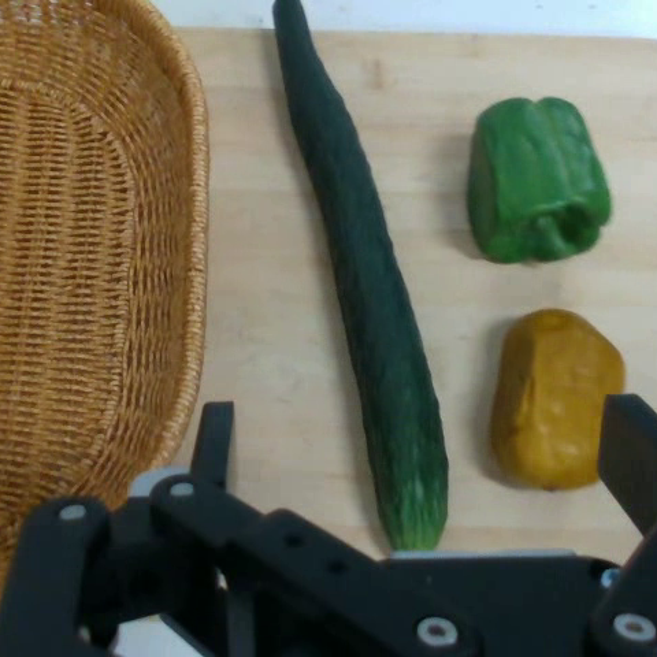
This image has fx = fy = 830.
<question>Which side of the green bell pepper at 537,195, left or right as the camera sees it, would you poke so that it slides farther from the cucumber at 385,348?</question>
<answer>left</answer>
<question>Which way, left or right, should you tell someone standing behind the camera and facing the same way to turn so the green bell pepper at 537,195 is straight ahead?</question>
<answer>right</answer>
